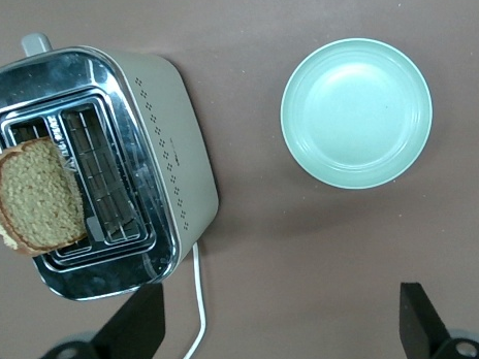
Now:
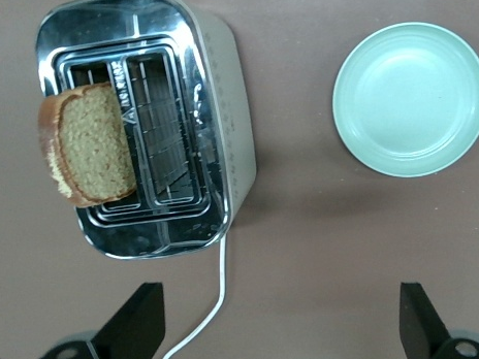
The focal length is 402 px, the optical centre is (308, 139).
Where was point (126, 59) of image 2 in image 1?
[61, 112]
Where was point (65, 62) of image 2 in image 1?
[5, 121]
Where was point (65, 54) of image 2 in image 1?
[5, 114]
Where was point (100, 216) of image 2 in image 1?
[57, 261]
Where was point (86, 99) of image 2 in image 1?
[26, 154]
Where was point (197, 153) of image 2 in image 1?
[138, 192]
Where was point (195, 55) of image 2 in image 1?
[123, 101]
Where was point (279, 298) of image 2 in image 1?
[259, 320]
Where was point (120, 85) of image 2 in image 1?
[58, 137]
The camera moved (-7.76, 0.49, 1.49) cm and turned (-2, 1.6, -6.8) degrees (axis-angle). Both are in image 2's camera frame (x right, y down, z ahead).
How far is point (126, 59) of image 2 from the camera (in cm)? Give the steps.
Same point in image 1: (61, 112)
Lens distortion: small
Without the rotation = (61, 112) rotated by (2, -1.6, 6.8) degrees = (50, 67)
Shift in x = 50 - 126 = -76 px
Pixels from centre = 50 - 308 = -258 px
Depth = (focal length * move right - pixels from centre * move ahead) / shift = (402 * (-7.76) - (-258) * 1.49) / (-76) = (-3119.52 - (-384.42)) / (-76) = -2735.1 / (-76) = 36.0 cm
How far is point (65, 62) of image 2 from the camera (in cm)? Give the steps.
Same point in image 1: (5, 121)
Lens distortion: small
Without the rotation = (5, 121) rotated by (2, -1.6, 6.8) degrees = (-9, 69)
Shift in x = -9 - 65 = -74 px
Pixels from centre = -9 - 308 = -317 px
Depth = (focal length * move right - pixels from centre * move ahead) / shift = (402 * (-7.76) - (-317) * 1.49) / (-74) = (-3119.52 - (-472.33)) / (-74) = -2647.19 / (-74) = 35.8 cm
